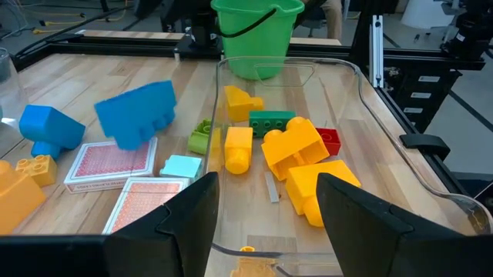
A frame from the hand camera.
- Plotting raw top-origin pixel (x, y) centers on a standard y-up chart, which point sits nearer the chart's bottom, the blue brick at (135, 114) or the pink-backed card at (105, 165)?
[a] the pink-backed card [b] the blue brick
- [b]
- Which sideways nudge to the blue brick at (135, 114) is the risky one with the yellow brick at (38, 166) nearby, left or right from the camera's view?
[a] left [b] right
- [a]
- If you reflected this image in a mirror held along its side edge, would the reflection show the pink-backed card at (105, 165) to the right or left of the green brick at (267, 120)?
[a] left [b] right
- [b]
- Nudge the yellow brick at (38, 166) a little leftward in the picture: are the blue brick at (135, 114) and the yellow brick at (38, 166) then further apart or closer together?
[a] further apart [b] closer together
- [a]
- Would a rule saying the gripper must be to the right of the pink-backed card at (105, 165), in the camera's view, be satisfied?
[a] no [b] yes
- [b]
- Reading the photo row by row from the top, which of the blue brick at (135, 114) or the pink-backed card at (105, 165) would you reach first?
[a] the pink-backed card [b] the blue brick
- [b]
